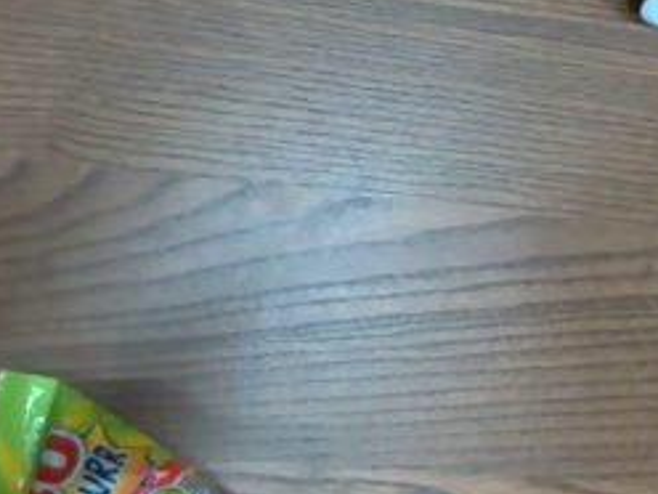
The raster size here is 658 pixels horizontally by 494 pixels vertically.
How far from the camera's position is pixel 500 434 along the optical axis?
391 millimetres

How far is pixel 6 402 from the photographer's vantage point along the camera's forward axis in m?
0.345

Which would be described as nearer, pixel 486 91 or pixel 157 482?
pixel 157 482

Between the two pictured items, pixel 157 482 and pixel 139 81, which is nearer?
pixel 157 482

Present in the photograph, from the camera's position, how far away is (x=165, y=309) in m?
0.363

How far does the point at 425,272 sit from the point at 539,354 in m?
0.066

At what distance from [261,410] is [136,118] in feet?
0.443

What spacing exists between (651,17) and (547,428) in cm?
19.9

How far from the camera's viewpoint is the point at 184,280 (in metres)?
0.365

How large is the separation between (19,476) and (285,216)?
0.153m

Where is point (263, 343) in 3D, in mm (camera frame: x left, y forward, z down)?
(28, 371, 42)

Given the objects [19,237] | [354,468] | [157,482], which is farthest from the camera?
[354,468]

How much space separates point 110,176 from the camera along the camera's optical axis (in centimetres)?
36.1

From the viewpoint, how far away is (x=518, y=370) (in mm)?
394

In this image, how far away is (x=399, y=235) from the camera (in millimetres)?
386

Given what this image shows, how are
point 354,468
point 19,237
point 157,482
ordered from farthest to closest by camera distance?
point 354,468
point 19,237
point 157,482

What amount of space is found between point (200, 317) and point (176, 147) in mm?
73

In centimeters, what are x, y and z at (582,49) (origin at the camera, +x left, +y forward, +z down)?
(-11.9, 40.8, -9.3)

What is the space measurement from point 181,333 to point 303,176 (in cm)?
8.6

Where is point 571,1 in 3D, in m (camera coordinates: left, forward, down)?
(-0.114, 0.408, -0.115)

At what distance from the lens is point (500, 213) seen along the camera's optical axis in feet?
1.298

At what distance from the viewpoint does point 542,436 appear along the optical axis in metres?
0.395

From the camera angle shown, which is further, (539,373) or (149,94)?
(539,373)
